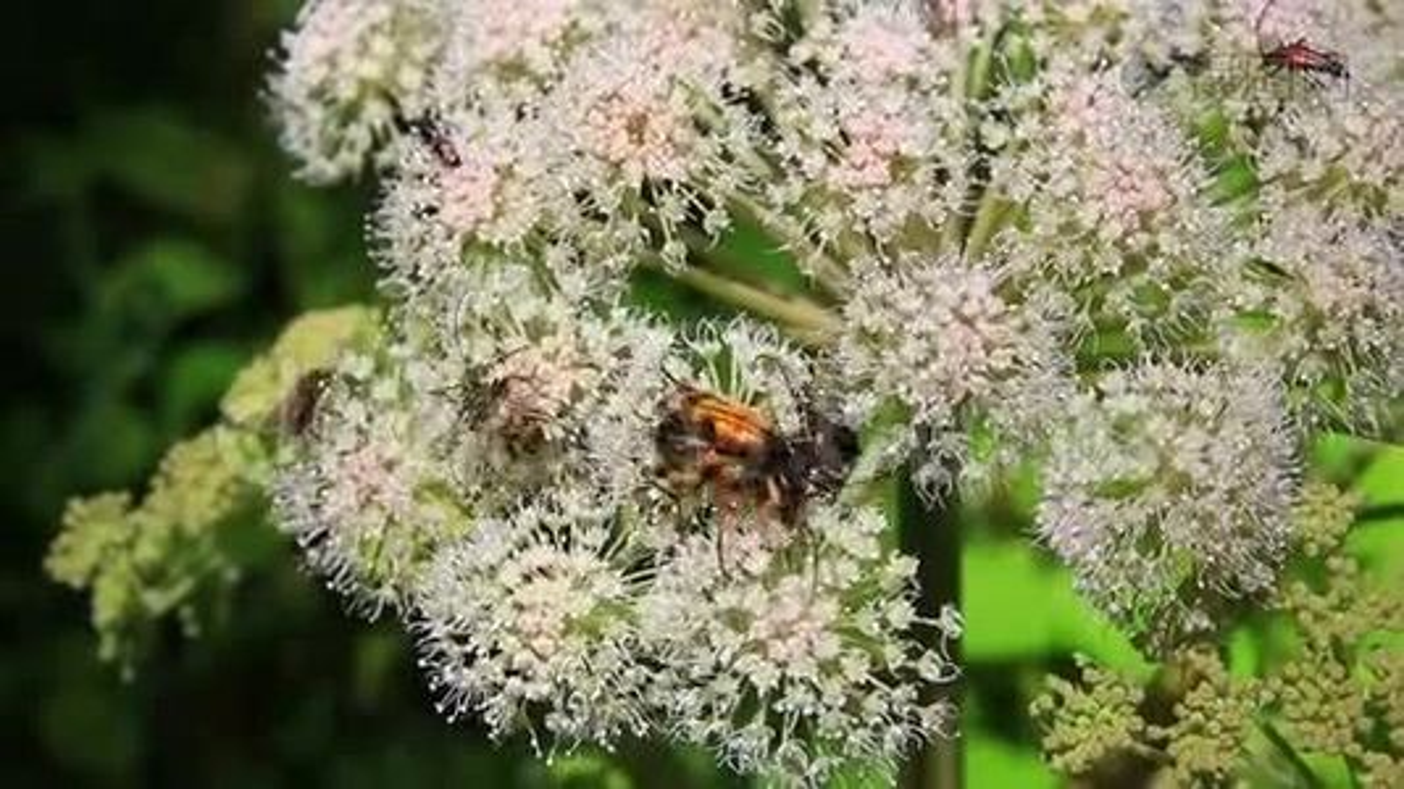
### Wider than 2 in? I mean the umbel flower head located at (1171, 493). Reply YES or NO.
NO

